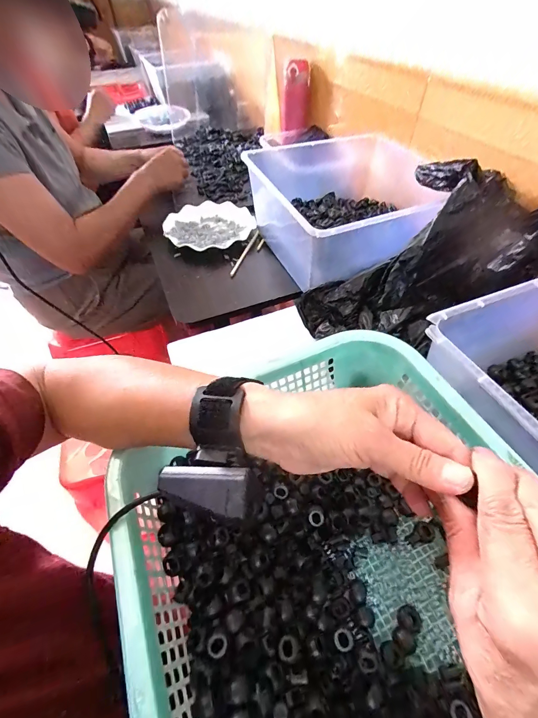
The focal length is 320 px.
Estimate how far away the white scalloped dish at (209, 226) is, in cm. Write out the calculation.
Endpoints: (163, 231), (256, 222)
True size ≈ 19.8 cm
Apparent size = sqrt((256 - 163)^2 + (231 - 222)^2) = 93 px
Distance = focal length * true size / apparent size = 320 * 19.8 / 93 = 68.1 cm
